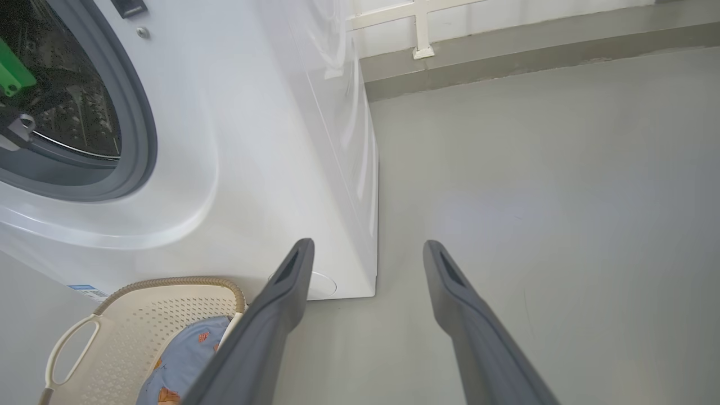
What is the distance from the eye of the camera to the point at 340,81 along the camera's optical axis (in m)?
0.371

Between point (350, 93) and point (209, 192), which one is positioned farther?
point (350, 93)

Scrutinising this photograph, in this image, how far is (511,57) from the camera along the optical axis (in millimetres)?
828

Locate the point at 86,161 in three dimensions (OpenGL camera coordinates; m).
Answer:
(-0.369, 0.056, -0.357)

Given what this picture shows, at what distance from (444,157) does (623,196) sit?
351 millimetres

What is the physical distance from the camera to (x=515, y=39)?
89.2cm

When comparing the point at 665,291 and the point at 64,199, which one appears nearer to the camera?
the point at 64,199

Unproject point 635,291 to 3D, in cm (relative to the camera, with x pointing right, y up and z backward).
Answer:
(40.0, -12.9, -38.4)

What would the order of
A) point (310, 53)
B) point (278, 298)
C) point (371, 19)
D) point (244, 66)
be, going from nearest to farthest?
point (278, 298) < point (244, 66) < point (310, 53) < point (371, 19)

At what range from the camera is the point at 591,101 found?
704mm

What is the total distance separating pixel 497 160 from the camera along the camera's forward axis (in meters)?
0.637

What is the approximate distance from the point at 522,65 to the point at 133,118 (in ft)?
3.239

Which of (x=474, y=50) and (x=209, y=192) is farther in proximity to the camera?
(x=474, y=50)

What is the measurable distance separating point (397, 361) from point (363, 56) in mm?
984

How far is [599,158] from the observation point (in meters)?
0.569

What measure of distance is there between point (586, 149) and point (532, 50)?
1.338 feet

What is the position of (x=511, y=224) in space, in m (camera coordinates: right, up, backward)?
(0.281, -0.041, -0.514)

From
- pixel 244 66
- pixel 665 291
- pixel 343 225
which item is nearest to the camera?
pixel 244 66

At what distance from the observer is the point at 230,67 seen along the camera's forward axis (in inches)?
7.42

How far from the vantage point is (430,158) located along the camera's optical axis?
695mm

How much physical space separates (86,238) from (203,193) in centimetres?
23.5

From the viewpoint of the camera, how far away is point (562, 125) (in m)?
0.666

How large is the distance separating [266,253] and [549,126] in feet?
2.352
